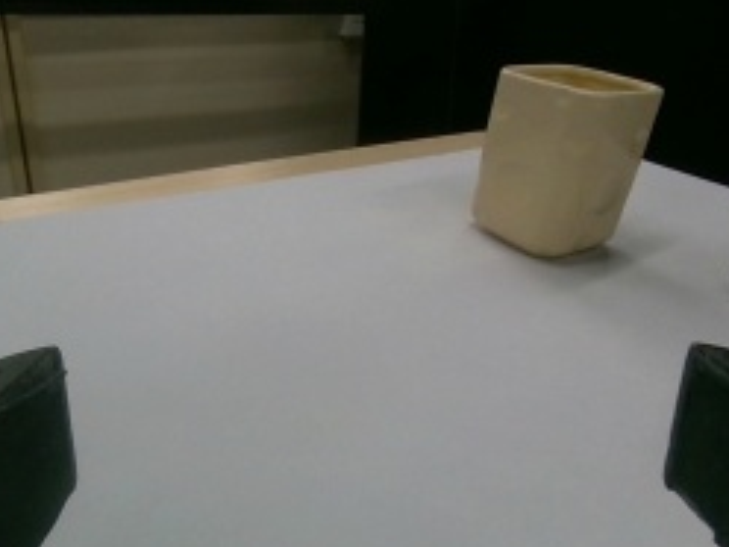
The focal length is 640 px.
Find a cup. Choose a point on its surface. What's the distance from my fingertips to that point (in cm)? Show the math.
Where the fingertips would meet: pixel (358, 372), depth ≈ 11.4 cm
Cup: pixel (574, 116), depth ≈ 37.2 cm
Forward = object depth - fingertip depth = 37.2 - 11.4 = 25.8 cm
Right of the fingertips ≈ 14.9 cm
Down from the fingertips ≈ -13.3 cm
Straight-line distance = sqrt(forward^2 + right^2 + down^2) = sqrt(25.8^2 + 14.9^2 + (-13.3)^2) = 32.6 cm
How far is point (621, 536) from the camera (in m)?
0.228
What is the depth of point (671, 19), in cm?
101.8
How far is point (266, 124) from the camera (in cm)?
174.3
